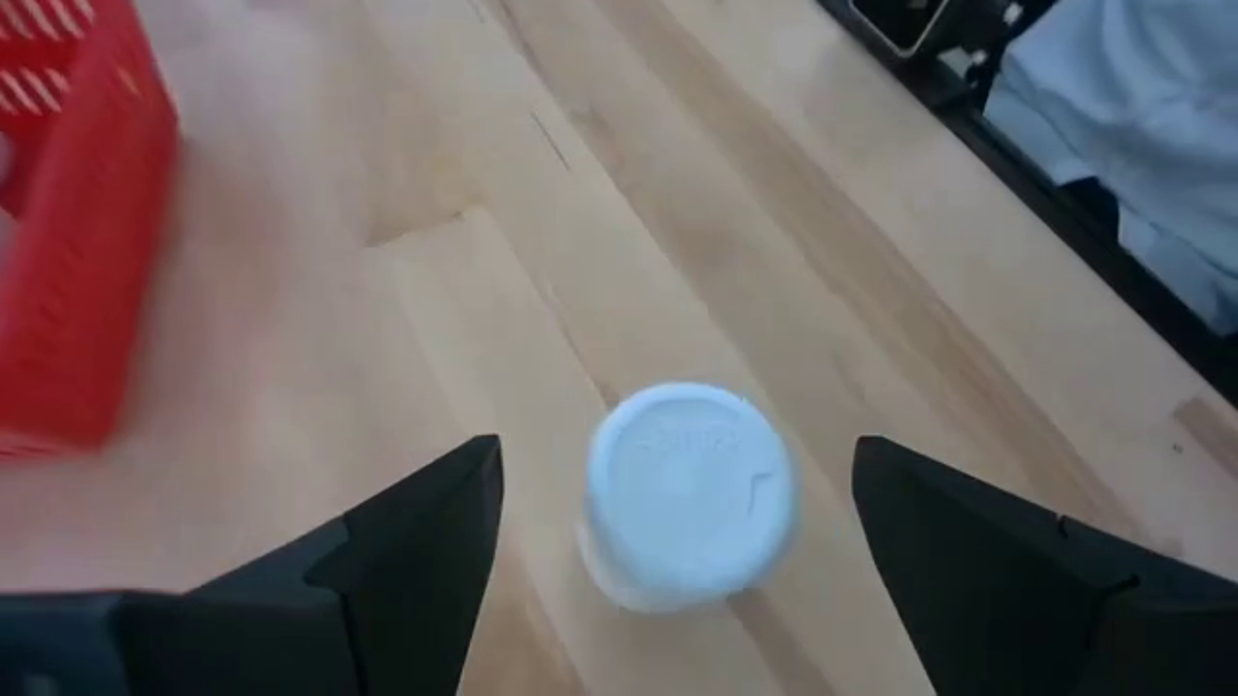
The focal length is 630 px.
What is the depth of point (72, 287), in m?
0.154
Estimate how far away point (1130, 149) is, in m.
0.567
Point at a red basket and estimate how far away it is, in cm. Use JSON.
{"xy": [88, 116], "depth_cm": 16.1}
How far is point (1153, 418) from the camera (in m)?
0.210
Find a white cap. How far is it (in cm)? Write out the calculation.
Position in the image: (689, 511)
Edge pixels: (690, 383), (690, 602)
Apparent size = 602 - 383 = 219 px
Actual size ≈ 4.0 cm
Distance from the camera = focal length * actual size / apparent size = 630 * 4.0 / 219 = 11.5 cm
